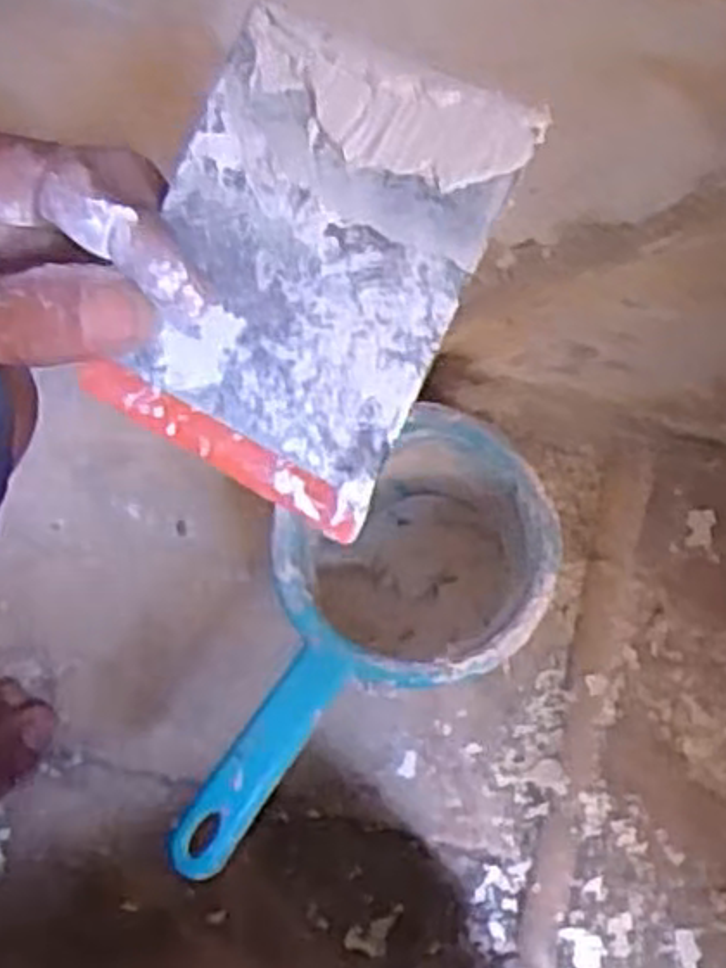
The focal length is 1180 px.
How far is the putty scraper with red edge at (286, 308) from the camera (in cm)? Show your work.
Endpoints: (405, 62), (214, 469)
Physical size ≈ 10.2 cm
Apparent size = sqrt((405 - 214)^2 + (469 - 62)^2) = 450 px
Distance = focal length * physical size / apparent size = 1180 * 10.2 / 450 = 26.7 cm
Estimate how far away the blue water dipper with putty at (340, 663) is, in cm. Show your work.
Endpoints: (172, 830), (561, 537)
Physical size ≈ 26.4 cm
Apparent size = sqrt((561 - 172)^2 + (830 - 537)^2) = 487 px
Distance = focal length * physical size / apparent size = 1180 * 26.4 / 487 = 64.0 cm
